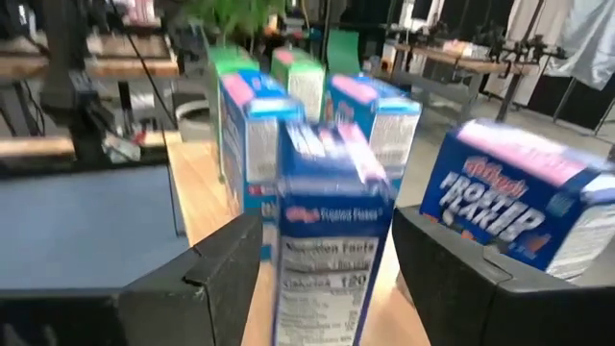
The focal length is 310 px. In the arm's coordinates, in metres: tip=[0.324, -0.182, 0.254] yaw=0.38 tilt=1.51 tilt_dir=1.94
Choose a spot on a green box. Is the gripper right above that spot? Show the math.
Green box: pixel (229, 58)
Spot straight below the gripper: (335, 225)
Error right in the image ~ -0.087 m
Error up in the image ~ 0.224 m
Image right, in the arm's axes = (cos(yaw), sin(yaw)) = (cos(0.38), sin(0.38)) = (0.929, 0.371)
Image up, in the arm's axes = (-sin(yaw), cos(yaw)) = (-0.371, 0.929)
Move = error right * image right + error up * image up = -0.087 * (0.929, 0.371) + 0.224 * (-0.371, 0.929) = (-0.164, 0.176) m
Goal = tip + move = (0.324, -0.182) + (-0.164, 0.176) = (0.160, -0.006) m
Distance to move = sqrt((-0.164)**2 + 0.176**2) = 0.241 m
Lined up (within 0.02 m)? 0.241 >= 0.02, so no
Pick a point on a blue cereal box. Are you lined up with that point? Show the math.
Blue cereal box: pixel (336, 198)
Spot straight below the gripper: (335, 225)
Error right in the image ~ -0.003 m
Error up in the image ~ -0.011 m (measured in the arm's xy plane; from this camera angle, the point appears above the landing spot)
Image right, in the arm's axes = (cos(yaw), sin(yaw)) = (cos(0.38), sin(0.38)) = (0.929, 0.371)
Image up, in the arm's axes = (-sin(yaw), cos(yaw)) = (-0.371, 0.929)
Move = error right * image right + error up * image up = -0.003 * (0.929, 0.371) + (-0.011) * (-0.371, 0.929) = (0.001, -0.011) m
Goal = tip + move = (0.324, -0.182) + (0.001, -0.011) = (0.325, -0.193) m
Distance to move = sqrt(0.001**2 + (-0.011)**2) = 0.011 m
Lined up (within 0.02 m)? 0.011 < 0.02, so yes
